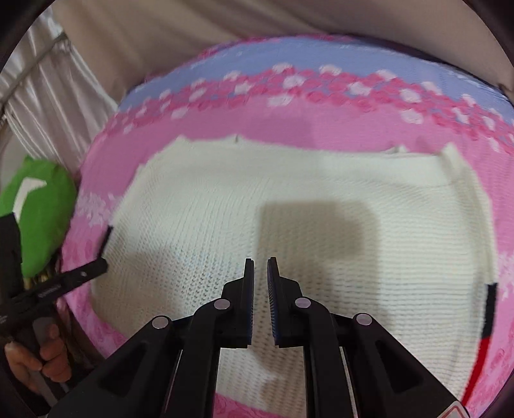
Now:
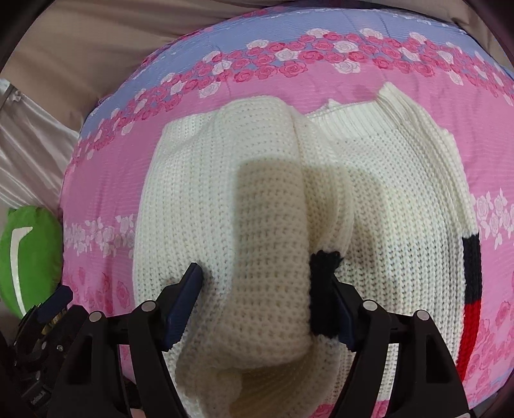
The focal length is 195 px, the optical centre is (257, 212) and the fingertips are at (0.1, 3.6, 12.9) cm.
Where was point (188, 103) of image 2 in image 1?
[255, 107]
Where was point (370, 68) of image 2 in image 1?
[430, 123]
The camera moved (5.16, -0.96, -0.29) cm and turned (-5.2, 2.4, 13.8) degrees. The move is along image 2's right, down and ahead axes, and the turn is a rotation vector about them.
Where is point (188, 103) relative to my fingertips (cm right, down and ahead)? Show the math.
In image 1: (255, 107)
Lens distortion: too large to triangulate
Estimated depth ≈ 25.3 cm
Right of the camera ≈ -10.5 cm
Down from the camera ≈ -16.8 cm
Offset = (right, down, depth) − fingertips = (-10.5, -16.8, 25.3) − (0.1, 3.6, 12.9) = (-10.6, -20.4, 12.4) cm
Between the fingers? no
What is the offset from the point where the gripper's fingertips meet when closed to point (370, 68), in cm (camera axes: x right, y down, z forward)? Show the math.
In image 1: (430, 123)
Lens distortion: too large to triangulate
Estimated depth ≈ 16.8 cm
Right of the camera ≈ 14.7 cm
Down from the camera ≈ -18.6 cm
Offset = (right, down, depth) − fingertips = (14.7, -18.6, 16.8) − (0.1, 3.6, 12.9) = (14.6, -22.2, 3.9) cm
Between the fingers? no
